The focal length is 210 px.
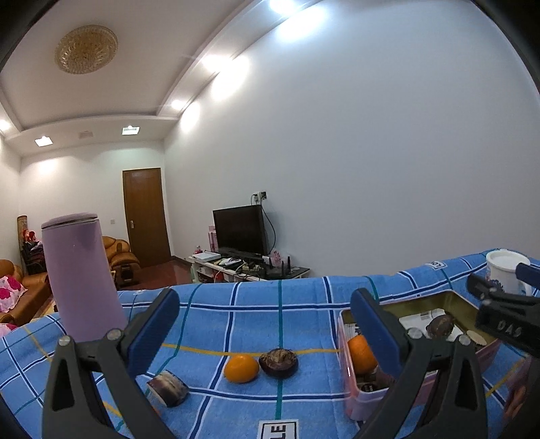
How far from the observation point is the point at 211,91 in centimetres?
231.8

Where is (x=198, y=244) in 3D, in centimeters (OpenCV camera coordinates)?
(-102.0, 21.2, 309.7)

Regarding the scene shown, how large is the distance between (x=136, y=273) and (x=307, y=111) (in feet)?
10.559

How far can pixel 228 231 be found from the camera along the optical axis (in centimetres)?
211.4

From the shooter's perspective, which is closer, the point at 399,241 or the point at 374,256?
the point at 399,241

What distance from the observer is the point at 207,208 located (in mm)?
2721

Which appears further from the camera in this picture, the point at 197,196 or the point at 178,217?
the point at 178,217

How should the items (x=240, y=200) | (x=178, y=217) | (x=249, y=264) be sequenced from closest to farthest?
(x=249, y=264)
(x=240, y=200)
(x=178, y=217)

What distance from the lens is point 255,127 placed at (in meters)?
1.821

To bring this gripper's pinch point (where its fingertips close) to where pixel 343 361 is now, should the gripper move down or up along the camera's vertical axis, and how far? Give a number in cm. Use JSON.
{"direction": "down", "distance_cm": 11.1}

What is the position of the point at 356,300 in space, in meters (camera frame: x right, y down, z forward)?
(0.051, 0.038, 0.102)

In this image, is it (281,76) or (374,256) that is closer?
(374,256)

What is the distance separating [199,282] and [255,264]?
105.2 cm

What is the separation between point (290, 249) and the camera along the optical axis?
1740mm

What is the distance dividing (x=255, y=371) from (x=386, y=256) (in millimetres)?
1233

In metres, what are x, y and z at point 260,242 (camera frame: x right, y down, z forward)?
(-0.040, 0.096, 1.800)

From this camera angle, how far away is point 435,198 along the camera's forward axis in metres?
0.861

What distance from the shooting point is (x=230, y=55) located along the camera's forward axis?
1834 millimetres

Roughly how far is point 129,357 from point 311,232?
61.31 inches

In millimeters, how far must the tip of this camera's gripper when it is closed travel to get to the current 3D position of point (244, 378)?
149

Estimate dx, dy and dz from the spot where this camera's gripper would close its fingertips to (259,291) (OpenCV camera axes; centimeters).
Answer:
(-0.8, 6.7, 20.7)

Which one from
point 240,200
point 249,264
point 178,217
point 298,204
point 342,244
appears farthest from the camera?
point 178,217

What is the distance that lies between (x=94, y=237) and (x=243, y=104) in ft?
7.021

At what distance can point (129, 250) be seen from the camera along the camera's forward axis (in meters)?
3.131

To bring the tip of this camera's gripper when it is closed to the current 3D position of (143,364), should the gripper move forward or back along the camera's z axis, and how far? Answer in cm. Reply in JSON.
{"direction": "back", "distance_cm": 6.8}

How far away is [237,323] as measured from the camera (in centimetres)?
29.6

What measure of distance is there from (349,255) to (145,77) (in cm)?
323.6
